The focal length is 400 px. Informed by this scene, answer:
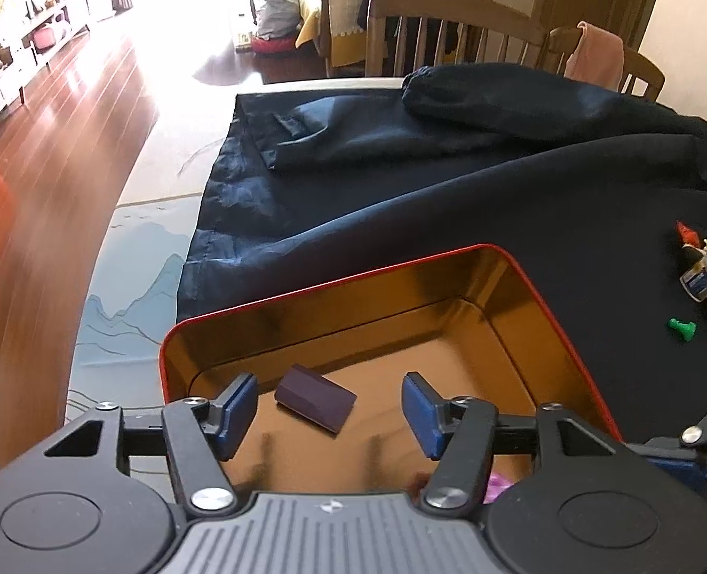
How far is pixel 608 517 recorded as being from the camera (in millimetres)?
46

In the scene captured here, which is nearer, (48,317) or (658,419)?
(658,419)

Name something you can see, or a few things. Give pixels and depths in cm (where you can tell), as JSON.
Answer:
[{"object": "dark blue cloth", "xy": [494, 196], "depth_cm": 26.0}, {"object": "small green pawn", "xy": [681, 328]}, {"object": "dark purple block", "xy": [315, 404], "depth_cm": 18.3}]

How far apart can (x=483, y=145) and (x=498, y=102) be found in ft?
0.190

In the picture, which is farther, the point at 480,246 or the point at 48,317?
the point at 48,317

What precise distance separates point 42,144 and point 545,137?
7.282 ft

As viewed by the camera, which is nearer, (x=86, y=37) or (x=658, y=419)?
(x=658, y=419)

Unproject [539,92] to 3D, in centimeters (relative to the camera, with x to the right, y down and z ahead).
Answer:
(20.5, -21.0, 36.5)

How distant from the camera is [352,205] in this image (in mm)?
290

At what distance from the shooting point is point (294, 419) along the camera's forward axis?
0.194 meters

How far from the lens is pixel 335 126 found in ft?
1.036

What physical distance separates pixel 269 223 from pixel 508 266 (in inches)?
6.40

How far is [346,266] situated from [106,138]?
188.6 centimetres

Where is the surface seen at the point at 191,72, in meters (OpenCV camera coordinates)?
(-0.921, -1.250, 1.951)

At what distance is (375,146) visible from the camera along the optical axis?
0.315 meters

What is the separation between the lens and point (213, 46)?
2190 mm

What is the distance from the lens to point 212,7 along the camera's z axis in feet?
8.587

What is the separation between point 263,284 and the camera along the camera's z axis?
0.217m
